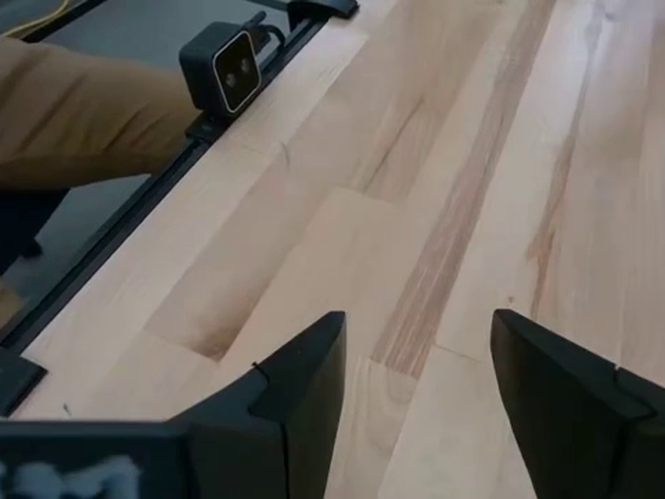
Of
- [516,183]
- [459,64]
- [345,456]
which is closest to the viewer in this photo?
[345,456]

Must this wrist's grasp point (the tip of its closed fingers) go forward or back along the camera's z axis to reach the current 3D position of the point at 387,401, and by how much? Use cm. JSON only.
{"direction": "forward", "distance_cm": 10.5}

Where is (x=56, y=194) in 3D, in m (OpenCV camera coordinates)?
(-0.397, -0.079, 0.683)

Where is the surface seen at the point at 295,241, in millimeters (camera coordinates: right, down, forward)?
(-21, -4, 268)

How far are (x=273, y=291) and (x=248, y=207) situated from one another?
0.064 meters

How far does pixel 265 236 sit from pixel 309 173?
0.185ft

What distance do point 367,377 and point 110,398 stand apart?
12.2cm

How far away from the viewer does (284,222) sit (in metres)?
0.276

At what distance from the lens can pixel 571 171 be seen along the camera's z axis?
0.968ft

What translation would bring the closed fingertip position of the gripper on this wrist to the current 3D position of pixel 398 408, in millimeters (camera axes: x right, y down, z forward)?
(11, 56, 103)

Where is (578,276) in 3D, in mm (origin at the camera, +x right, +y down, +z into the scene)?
(143, 16, 247)

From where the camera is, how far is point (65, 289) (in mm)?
256

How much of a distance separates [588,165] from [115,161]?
564 millimetres

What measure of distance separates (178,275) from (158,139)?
416mm

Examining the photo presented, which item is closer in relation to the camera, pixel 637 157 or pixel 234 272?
pixel 234 272

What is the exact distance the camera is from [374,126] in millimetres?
324

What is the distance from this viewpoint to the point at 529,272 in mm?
250

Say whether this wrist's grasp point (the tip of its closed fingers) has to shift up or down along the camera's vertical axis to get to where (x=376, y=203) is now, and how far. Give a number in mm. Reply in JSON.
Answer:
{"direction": "up", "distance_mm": 49}

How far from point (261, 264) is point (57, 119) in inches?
18.43

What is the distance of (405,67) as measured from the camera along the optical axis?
36.5cm

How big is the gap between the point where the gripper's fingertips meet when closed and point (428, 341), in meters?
0.128

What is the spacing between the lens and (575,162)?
29.9 centimetres

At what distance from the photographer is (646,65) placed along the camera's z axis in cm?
36.3

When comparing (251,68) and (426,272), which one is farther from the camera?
(251,68)

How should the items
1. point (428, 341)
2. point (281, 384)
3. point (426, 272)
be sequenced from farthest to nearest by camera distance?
point (426, 272) → point (428, 341) → point (281, 384)

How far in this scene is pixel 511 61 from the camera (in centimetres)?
36.8

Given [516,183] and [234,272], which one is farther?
[516,183]
